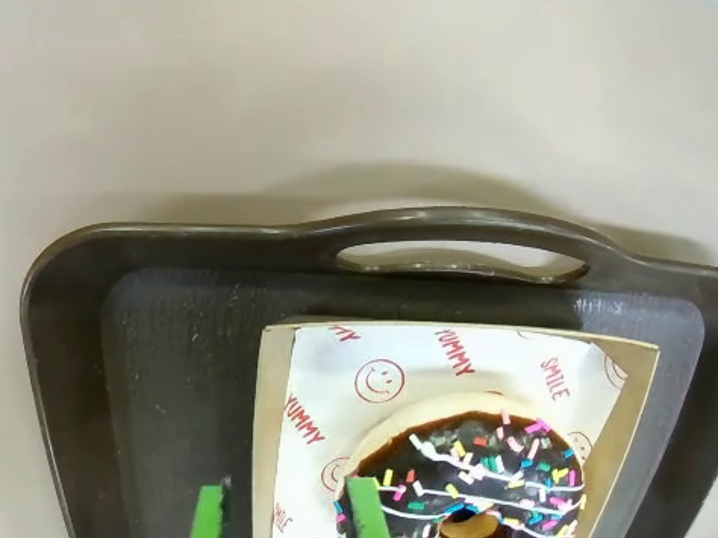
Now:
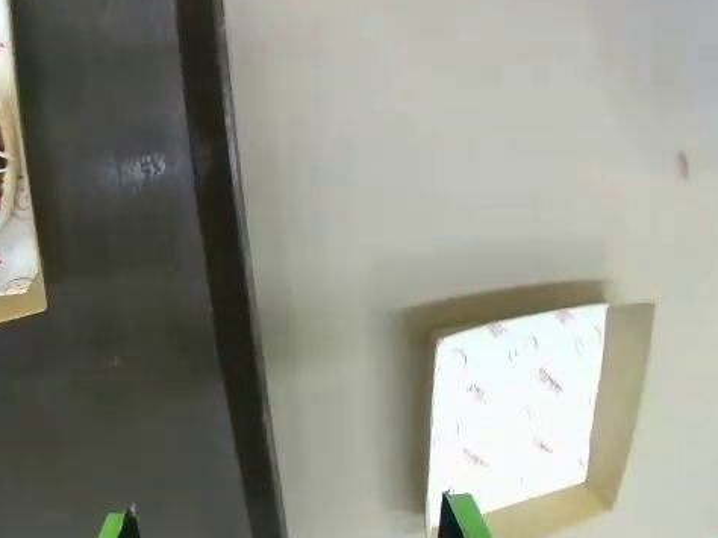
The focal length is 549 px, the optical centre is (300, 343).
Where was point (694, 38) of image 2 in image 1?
out of view
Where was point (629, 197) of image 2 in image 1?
out of view
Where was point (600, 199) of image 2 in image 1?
out of view
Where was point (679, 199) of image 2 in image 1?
out of view
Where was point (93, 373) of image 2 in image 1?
out of view
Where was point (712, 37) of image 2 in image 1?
out of view
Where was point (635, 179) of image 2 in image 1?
out of view
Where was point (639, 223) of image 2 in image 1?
out of view
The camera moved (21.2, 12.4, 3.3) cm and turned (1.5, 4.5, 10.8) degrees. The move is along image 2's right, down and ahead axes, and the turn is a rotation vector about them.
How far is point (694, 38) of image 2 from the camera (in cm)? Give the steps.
In image 1: out of view, so can't triangulate
Estimated depth ≈ 23.6 cm
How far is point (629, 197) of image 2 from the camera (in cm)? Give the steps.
In image 1: out of view, so can't triangulate
Estimated depth ≈ 26.7 cm
